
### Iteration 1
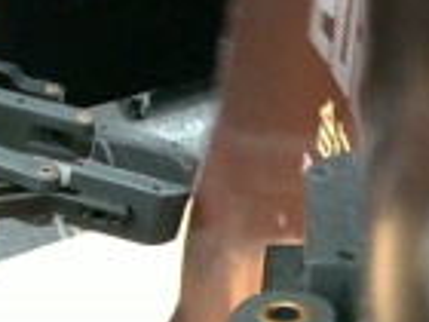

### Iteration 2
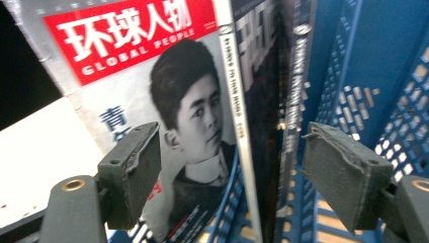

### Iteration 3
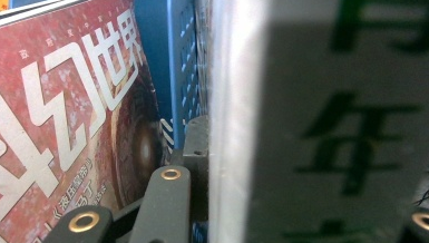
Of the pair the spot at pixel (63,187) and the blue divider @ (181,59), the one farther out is the blue divider @ (181,59).
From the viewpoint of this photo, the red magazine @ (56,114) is 3.5 in away.
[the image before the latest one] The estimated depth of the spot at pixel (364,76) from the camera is 10.6 in.
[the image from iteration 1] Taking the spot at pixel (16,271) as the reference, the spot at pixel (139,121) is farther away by 51.0 in.
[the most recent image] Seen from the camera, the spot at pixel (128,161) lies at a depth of 5.8 in.
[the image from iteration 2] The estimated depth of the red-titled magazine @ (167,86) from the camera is 8.4 in.
